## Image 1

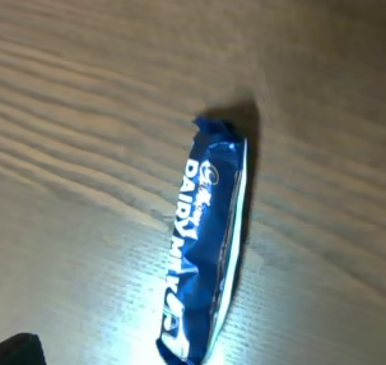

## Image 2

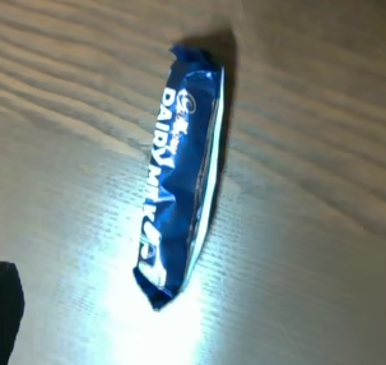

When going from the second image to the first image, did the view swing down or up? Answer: up
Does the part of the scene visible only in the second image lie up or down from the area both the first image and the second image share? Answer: down
